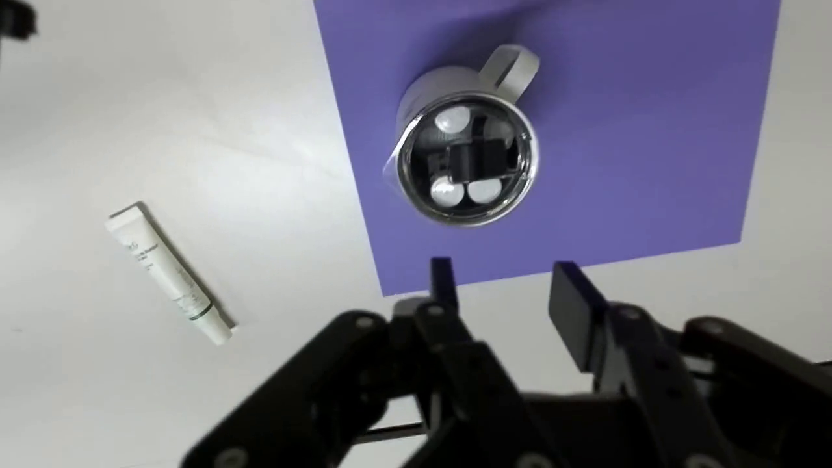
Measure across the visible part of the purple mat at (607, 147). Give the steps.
Physical span ~ 33.0 cm
Edge pixels: (348, 147), (756, 147)
Apparent span = 756 - 348 = 408 px
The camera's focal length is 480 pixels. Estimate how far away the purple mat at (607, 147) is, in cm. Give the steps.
Distance from the camera = focal length * physical span / apparent span = 480 * 33.0 / 408 = 38.8 cm
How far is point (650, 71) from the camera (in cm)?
35.7
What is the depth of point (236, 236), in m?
0.413
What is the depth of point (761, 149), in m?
0.391
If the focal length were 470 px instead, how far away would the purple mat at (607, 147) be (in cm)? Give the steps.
Distance from the camera = focal length * physical span / apparent span = 470 * 33.0 / 408 = 38.0 cm
